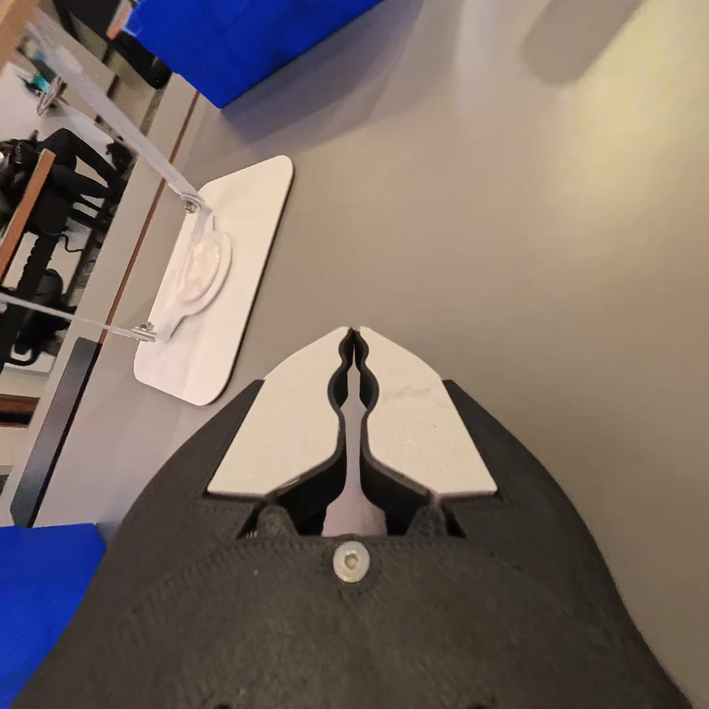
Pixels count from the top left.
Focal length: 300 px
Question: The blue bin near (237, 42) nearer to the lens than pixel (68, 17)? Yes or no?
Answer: Yes.

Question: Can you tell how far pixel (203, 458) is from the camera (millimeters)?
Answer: 70

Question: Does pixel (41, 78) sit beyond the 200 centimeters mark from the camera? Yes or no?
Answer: Yes.

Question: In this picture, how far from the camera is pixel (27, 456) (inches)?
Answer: 16.9

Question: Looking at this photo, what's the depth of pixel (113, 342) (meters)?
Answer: 0.370

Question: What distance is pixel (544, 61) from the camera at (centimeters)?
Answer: 15.5

